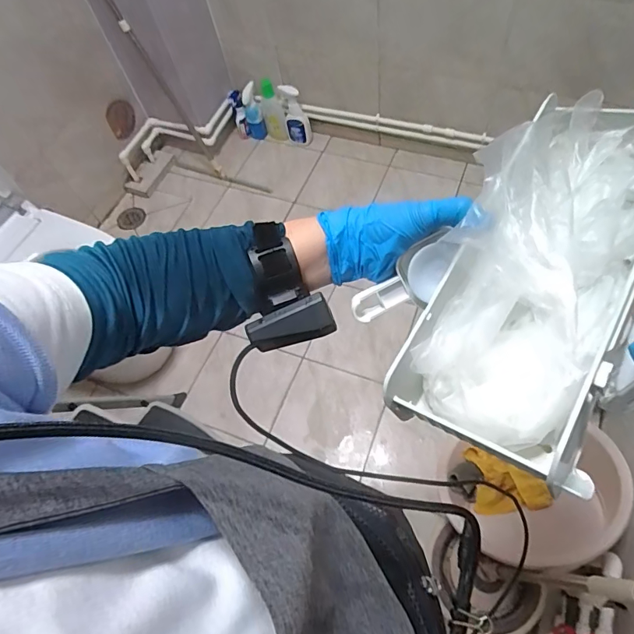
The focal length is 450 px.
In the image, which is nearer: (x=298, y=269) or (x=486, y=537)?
(x=298, y=269)

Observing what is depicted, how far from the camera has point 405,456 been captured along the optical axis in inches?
53.64

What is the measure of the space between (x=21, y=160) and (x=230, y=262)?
5.137 feet

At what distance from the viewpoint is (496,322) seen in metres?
0.298

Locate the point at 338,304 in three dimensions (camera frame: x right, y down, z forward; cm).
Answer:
(8.4, -4.8, 165.4)

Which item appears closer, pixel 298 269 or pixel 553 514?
pixel 298 269

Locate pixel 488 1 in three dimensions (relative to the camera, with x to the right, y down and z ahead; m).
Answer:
(0.576, -1.057, 1.427)

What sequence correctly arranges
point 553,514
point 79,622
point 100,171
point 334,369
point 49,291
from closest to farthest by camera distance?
point 79,622 < point 49,291 < point 553,514 < point 334,369 < point 100,171

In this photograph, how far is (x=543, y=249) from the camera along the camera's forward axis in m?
0.304

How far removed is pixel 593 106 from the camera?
1.215ft

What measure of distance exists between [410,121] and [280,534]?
1992mm

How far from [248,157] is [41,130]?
0.930 metres

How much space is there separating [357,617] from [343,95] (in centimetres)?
208.8

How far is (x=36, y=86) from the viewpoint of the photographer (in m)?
1.532

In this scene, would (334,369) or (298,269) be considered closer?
(298,269)

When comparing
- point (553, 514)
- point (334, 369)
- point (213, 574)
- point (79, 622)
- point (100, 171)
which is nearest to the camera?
point (79, 622)

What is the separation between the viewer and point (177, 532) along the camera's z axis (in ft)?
0.738

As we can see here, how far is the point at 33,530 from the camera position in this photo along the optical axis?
168mm

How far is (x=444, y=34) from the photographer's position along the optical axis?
63.52 inches

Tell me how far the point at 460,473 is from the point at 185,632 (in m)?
0.965

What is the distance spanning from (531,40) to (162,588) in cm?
179.9

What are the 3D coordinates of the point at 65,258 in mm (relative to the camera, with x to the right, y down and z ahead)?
(-181, -44, 346)

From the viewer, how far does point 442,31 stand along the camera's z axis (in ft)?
5.262
